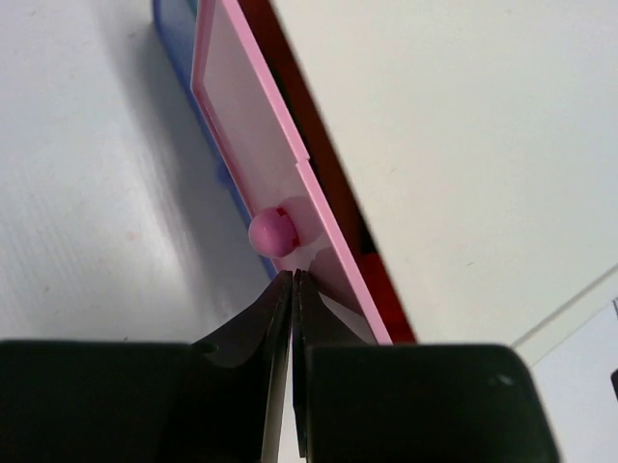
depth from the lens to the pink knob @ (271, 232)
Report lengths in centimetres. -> 13.4 centimeters
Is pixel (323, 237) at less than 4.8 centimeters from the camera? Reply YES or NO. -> NO
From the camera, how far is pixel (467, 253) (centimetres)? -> 12.1 centimeters
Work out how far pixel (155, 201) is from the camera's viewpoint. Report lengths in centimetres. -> 23.7 centimeters
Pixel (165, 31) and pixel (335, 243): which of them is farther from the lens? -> pixel (165, 31)
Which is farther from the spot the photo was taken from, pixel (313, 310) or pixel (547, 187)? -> pixel (547, 187)
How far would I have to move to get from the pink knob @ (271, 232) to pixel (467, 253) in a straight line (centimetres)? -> 6.6 centimeters
